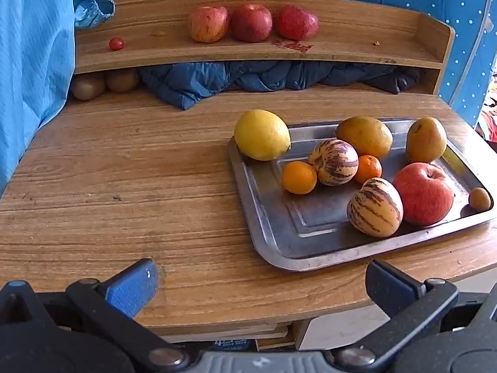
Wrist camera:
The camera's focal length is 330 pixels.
Going by the photo, to move the blue garment located at x=182, y=84 to where the red apple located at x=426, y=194 is, would you go right or left?
Answer: right
Does the width of the yellow lemon exceed 10 centimeters? Answer yes or no.
Answer: no
Compared to the metal tray located at x=297, y=232, is the blue garment located at x=182, y=84 more to the left or to the right in this photo?
Answer: left
From the camera's view, does the yellow lemon sit to the right or to the left of the blue garment located at x=182, y=84?
Answer: right
To get the blue garment located at x=182, y=84 onto the metal tray located at x=297, y=232, is the required image direction down or up?
Answer: down
